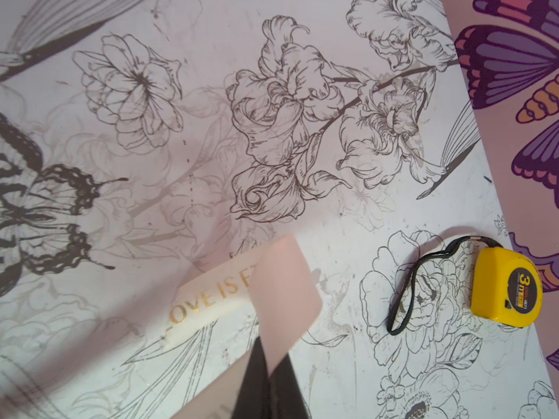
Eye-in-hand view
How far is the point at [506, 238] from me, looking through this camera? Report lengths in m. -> 0.269
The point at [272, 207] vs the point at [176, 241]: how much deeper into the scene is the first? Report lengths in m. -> 0.025
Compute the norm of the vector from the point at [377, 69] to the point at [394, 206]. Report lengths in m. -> 0.108
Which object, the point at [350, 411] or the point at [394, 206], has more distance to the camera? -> point at [394, 206]
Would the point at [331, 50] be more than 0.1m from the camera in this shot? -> Yes
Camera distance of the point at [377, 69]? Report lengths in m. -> 0.220
